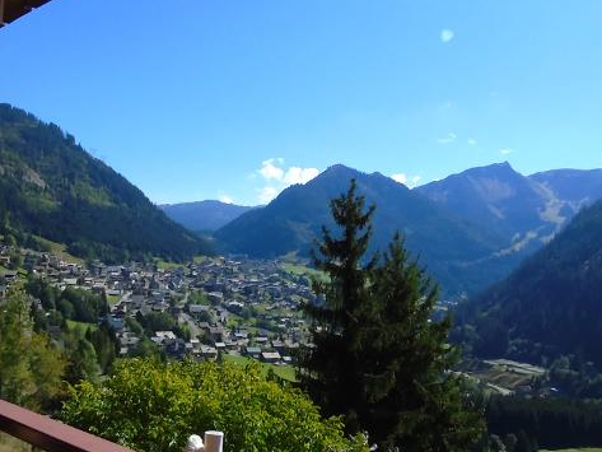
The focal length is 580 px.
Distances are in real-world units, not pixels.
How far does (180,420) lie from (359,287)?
27.2 ft

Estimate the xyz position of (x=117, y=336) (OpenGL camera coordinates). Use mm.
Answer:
(-23698, -14322, -73123)

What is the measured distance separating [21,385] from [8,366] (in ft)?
6.02

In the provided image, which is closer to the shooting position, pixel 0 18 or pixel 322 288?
pixel 0 18

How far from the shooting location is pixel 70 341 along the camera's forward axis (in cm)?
5618

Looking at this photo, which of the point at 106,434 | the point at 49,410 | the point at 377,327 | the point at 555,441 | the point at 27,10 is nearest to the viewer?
the point at 27,10

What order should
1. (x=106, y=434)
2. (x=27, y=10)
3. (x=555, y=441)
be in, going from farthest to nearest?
(x=555, y=441) > (x=106, y=434) > (x=27, y=10)

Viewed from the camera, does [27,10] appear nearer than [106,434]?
Yes

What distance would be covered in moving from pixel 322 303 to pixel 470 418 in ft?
17.0

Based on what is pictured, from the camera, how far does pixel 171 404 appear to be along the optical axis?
29.2 feet

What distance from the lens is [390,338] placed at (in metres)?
15.2

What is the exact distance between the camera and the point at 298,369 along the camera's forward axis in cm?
1572

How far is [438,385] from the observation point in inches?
625

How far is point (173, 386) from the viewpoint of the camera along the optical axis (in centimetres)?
912

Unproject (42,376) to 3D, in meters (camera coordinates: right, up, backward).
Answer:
(-12.85, -7.48, -27.90)

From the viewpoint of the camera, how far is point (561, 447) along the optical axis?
7592 centimetres

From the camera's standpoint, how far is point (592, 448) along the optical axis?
2983 inches

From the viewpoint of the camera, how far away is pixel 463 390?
1664 cm

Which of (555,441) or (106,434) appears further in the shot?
(555,441)

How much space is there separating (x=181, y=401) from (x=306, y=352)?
7.23 meters

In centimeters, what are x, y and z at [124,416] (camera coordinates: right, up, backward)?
(-287, -309, -916)

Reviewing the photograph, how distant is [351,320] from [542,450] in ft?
230

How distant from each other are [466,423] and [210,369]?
8.58 meters
